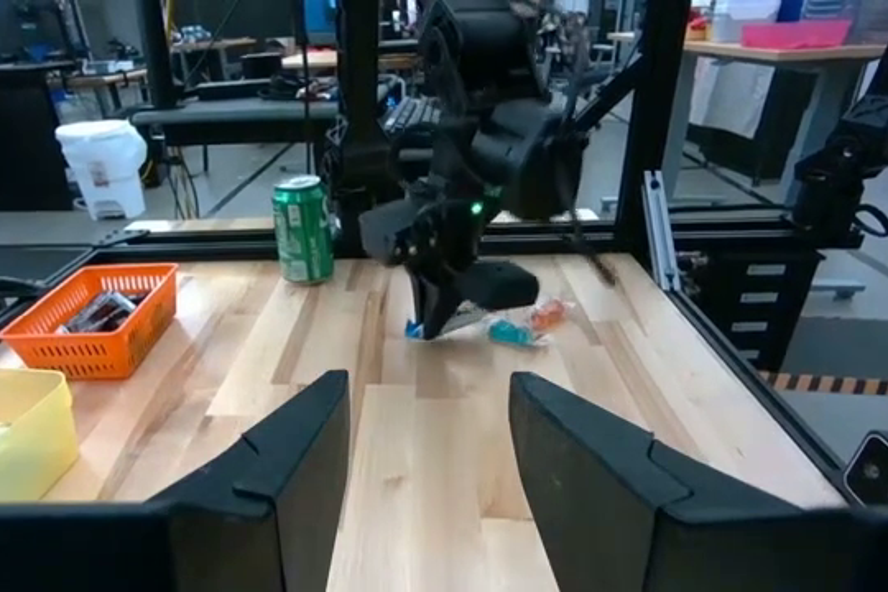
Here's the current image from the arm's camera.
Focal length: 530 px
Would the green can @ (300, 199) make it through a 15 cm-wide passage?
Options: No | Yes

Yes

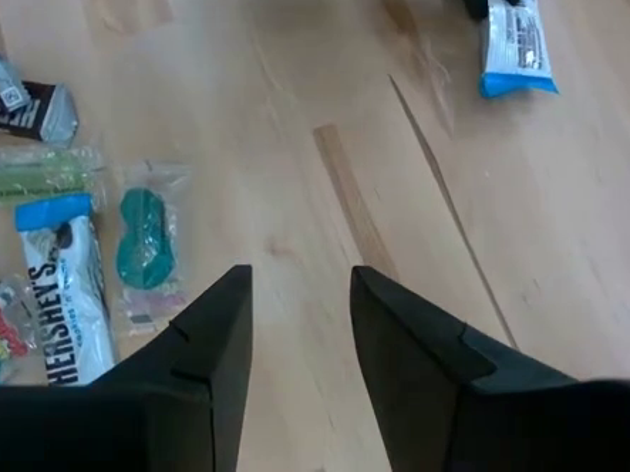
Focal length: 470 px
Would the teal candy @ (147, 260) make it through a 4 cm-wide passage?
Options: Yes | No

Yes

